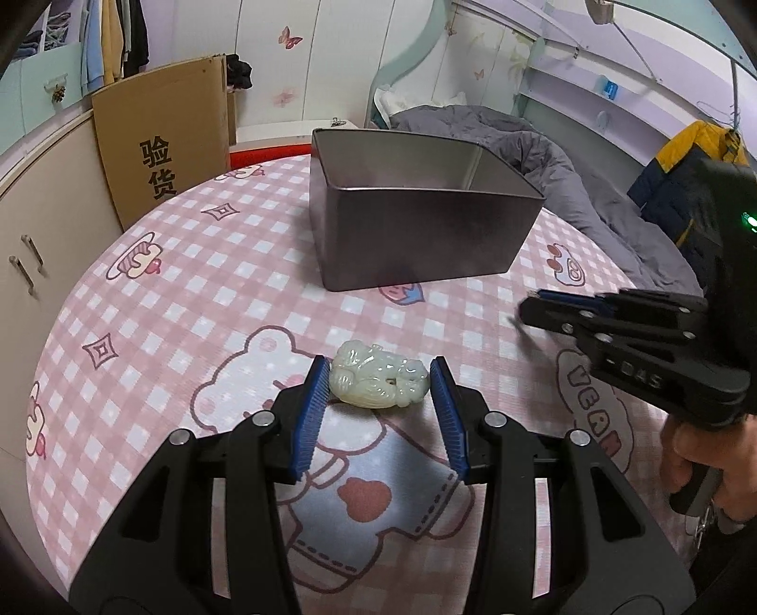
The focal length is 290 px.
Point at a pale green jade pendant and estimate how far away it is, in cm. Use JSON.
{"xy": [379, 382], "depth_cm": 11.6}
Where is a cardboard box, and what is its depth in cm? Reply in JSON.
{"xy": [161, 137], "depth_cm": 60.1}
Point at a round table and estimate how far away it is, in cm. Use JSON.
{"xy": [189, 294], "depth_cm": 14.8}
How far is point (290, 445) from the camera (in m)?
0.070
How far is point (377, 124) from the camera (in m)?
1.406
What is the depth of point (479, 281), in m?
0.196
